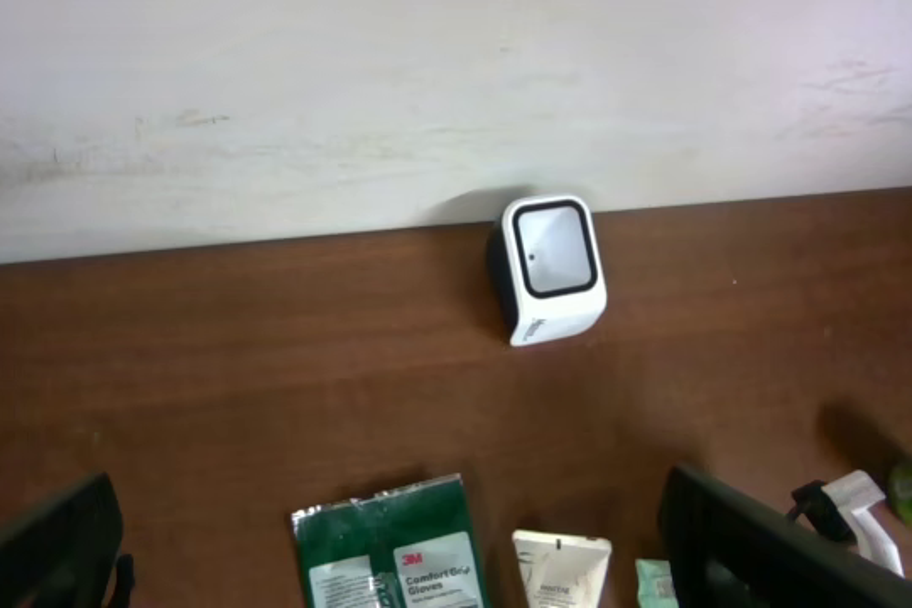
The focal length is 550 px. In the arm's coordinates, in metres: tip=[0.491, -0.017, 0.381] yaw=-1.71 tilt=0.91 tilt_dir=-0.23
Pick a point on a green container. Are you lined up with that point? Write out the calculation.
Green container: pixel (385, 546)
Where the gripper would land if lowered straight down: (334, 551)
Gap right in the picture ≈ 0.041 m
Gap up in the picture ≈ 0.005 m
Picture right, in the arm's axes = (cos(yaw), sin(yaw)) = (cos(-1.71), sin(-1.71)) = (-0.139, -0.990)
Picture up, in the arm's axes = (-sin(yaw), cos(yaw)) = (0.990, -0.139)
Move = gap right × picture right + gap up × picture up = 0.041 × (-0.139, -0.990) + 0.005 × (0.990, -0.139) = (-0.001, -0.041) m
Target = tip + move = (0.491, -0.017) + (-0.001, -0.041) = (0.490, -0.058) m
Length of the move = √((-0.001)² + (-0.041)²) = 0.041 m
Lined up (within 0.02 m)? 0.041 ≥ 0.02, so no
